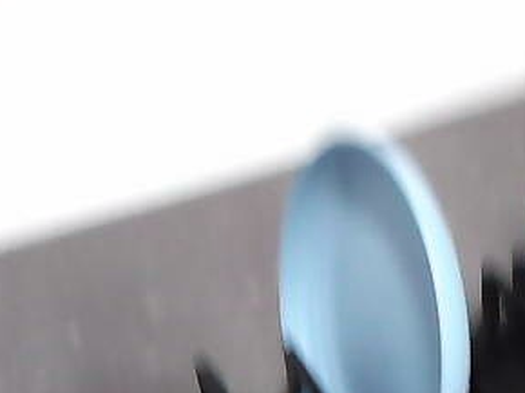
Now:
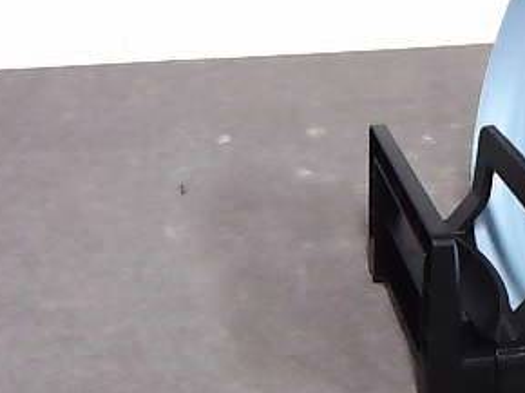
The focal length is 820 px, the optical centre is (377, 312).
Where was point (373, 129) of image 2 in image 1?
[198, 371]
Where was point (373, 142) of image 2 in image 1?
[200, 382]
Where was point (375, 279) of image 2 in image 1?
out of view
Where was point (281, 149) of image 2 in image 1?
[129, 342]
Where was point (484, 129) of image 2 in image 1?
[286, 350]
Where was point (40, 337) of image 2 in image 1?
out of view
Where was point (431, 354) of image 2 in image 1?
out of view
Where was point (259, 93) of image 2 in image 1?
[100, 275]
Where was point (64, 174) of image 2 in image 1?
out of view
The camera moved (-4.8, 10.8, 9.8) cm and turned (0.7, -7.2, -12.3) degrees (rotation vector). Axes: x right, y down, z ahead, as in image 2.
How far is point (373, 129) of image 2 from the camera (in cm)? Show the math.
Same point in image 1: (198, 371)
Lens distortion: small
Without the rotation = (198, 371) rotated by (-0.7, 7.2, 12.3) degrees = (293, 352)
Shift in y = 352 − 129 = 223 px
Pixels from centre = 352 − 312 = 40 px
Depth = (focal length × move down − pixels from centre × move ahead) ÷ shift = (820 × 10.8 − 40 × 9.8) ÷ 223 = (8856 − 392) ÷ 223 = 8464 ÷ 223 = 38.0 cm
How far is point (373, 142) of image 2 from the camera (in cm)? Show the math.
Same point in image 1: (200, 382)
Lens distortion: small
Without the rotation = (200, 382) rotated by (-0.7, 7.2, 12.3) degrees = (293, 363)
Shift in y = 363 − 142 = 221 px
Pixels from centre = 363 − 312 = 51 px
Depth = (focal length × move down − pixels from centre × move ahead) ÷ shift = (820 × 10.8 − 51 × 9.8) ÷ 221 = (8856 − 499.8) ÷ 221 = 8356.2 ÷ 221 = 37.8 cm
